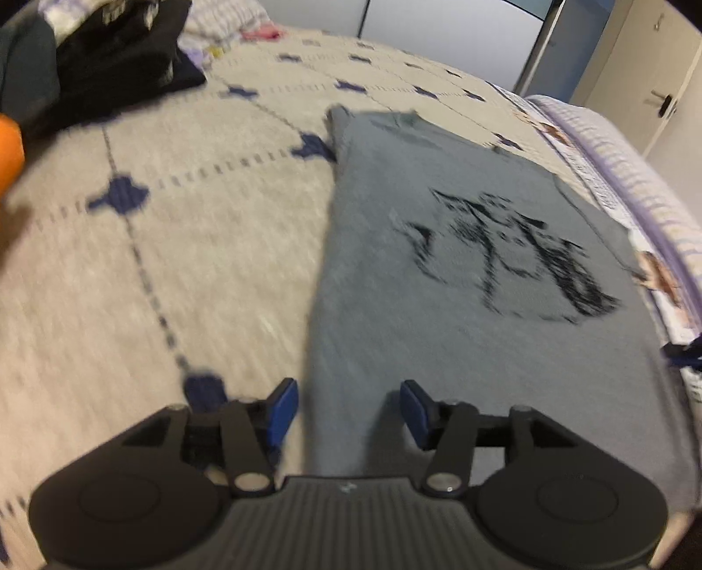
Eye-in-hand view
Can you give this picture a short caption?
Grey T-shirt laid out on a bed
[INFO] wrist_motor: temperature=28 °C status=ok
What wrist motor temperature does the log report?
The log reports a wrist motor temperature of 28 °C.
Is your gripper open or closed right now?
It's open.
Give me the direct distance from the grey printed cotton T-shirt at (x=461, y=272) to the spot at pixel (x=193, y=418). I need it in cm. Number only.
20.5
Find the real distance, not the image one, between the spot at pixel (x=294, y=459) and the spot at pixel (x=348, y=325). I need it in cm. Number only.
7.8
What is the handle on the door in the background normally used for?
Opening and closing the door.
